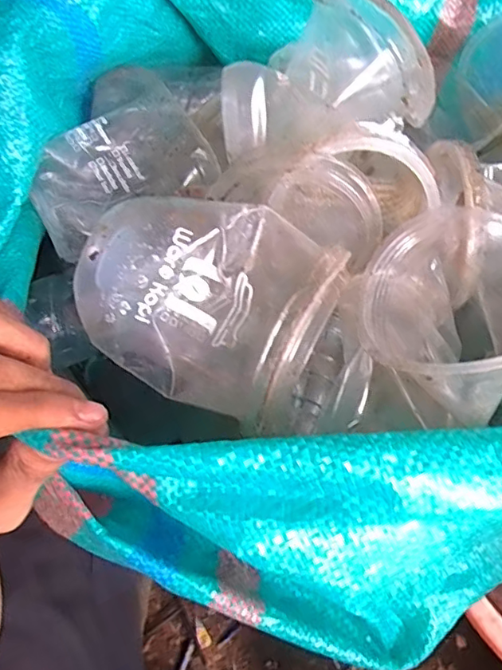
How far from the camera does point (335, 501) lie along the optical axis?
19.0cm

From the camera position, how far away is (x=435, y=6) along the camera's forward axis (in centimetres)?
36.4

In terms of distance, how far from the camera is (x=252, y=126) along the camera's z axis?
267 mm

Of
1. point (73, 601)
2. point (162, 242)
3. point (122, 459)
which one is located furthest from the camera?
point (73, 601)

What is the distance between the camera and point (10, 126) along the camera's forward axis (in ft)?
0.89

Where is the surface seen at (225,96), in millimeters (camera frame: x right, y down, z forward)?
(-13, -120, 268)

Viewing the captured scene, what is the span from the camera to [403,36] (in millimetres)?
229

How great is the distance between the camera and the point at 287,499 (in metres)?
0.20

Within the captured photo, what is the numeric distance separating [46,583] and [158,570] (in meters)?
0.29

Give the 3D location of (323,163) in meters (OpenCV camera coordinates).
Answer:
(0.033, -0.079, 0.248)

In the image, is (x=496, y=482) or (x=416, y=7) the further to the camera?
(x=416, y=7)

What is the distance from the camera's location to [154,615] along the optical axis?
2.738 feet

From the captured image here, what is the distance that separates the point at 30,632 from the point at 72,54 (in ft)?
1.48

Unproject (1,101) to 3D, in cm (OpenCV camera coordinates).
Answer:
(-12.4, -11.6, 26.6)

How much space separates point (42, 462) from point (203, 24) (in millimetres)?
314

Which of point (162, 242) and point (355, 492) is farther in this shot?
point (162, 242)

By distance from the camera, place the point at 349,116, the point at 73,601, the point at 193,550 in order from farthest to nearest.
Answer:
the point at 73,601 > the point at 193,550 > the point at 349,116

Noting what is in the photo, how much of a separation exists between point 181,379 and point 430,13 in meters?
0.31

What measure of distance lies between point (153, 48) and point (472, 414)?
326 mm

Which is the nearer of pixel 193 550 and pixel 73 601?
pixel 193 550

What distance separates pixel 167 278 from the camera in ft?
0.75

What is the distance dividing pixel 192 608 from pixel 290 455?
770 mm

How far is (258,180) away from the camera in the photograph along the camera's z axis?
9.84 inches
